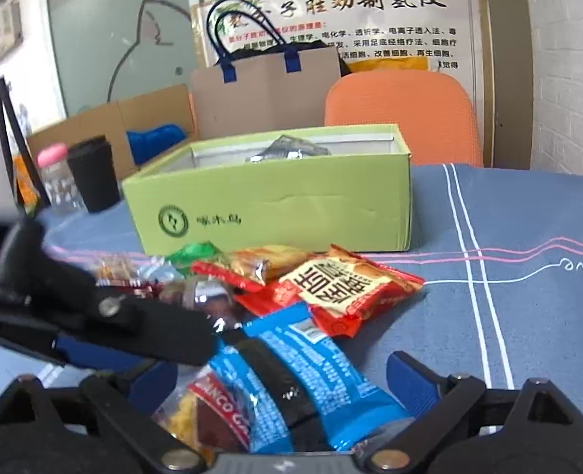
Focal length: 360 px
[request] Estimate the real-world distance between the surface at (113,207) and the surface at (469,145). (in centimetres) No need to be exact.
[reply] The surface at (469,145) lies at a distance from the surface at (113,207) of about 74 centimeters.
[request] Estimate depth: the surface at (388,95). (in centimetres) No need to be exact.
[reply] From the viewpoint of this photo, the surface at (388,95) is 76 centimeters away.
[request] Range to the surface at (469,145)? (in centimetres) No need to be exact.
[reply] Along the camera's viewing axis, the surface at (469,145) is 72 centimeters out.
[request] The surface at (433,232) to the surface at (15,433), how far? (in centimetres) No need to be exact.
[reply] Measured in 3D, the distance from the surface at (433,232) to the surface at (15,433) is 36 centimeters.
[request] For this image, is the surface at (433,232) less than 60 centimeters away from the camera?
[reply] Yes
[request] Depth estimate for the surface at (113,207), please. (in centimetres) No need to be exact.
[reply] The estimated depth of the surface at (113,207) from the camera is 58 centimeters.
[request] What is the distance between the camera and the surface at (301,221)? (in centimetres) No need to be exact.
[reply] The distance between the lens and the surface at (301,221) is 33 centimeters.
